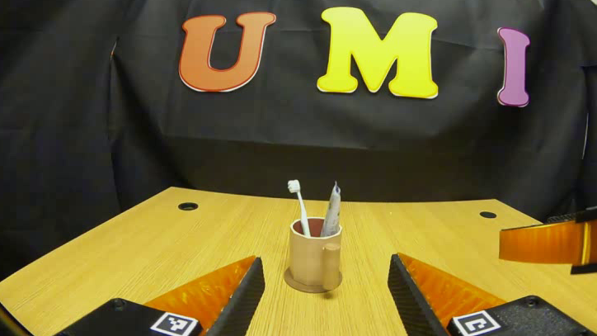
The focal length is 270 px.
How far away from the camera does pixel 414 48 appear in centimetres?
63.1

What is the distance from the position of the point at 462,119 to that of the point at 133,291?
2.875ft

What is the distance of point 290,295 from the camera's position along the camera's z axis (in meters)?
0.337

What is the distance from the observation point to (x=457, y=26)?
0.596 metres

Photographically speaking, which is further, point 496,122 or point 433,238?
point 496,122

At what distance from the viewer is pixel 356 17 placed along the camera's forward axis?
0.634 metres

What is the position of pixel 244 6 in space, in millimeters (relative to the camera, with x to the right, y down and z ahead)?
(-183, -553, 656)

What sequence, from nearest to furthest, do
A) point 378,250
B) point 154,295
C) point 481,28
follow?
1. point 154,295
2. point 378,250
3. point 481,28

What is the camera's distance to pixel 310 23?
0.655m

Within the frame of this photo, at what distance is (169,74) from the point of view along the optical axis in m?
0.674

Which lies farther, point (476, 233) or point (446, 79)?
point (446, 79)

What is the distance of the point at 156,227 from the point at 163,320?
51.0 centimetres

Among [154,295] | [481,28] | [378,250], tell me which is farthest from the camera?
[481,28]

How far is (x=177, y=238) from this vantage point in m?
0.473

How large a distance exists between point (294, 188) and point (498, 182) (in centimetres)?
71.4

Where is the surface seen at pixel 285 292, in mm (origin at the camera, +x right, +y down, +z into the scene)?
(-23, 204, 343)

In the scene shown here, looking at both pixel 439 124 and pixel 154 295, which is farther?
pixel 439 124

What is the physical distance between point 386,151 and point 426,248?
0.334m

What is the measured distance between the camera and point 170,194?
0.717m

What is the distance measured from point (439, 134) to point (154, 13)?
980 mm

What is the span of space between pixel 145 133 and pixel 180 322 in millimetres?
783

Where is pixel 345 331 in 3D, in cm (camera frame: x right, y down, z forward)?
(4.9, 22.7, 26.1)

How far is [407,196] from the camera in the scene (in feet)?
2.415
